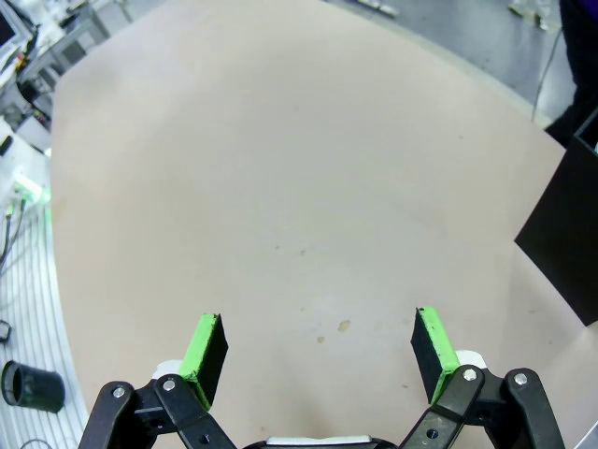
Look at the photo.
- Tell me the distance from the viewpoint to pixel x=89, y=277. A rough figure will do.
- 14 inches
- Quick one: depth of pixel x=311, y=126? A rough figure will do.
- 15 inches
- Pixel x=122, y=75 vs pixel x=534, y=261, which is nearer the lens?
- pixel x=534, y=261
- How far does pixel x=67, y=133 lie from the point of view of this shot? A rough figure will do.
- 22 inches
